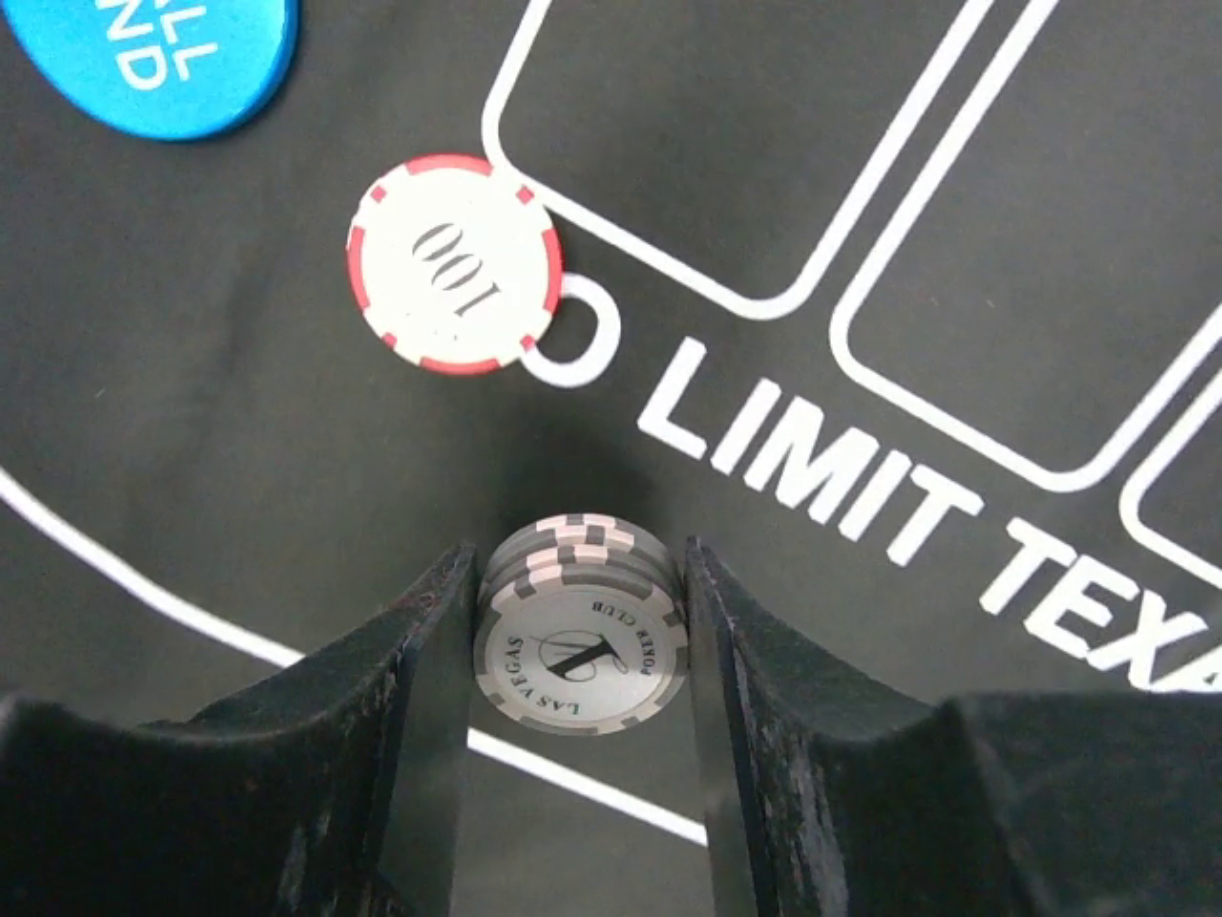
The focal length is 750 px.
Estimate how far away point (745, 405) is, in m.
0.159
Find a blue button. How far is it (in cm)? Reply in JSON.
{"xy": [159, 67], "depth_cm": 13.2}
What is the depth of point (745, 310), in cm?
15.1
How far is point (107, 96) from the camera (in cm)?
13.3
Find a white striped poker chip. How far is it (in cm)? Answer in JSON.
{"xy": [455, 272], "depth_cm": 14.0}
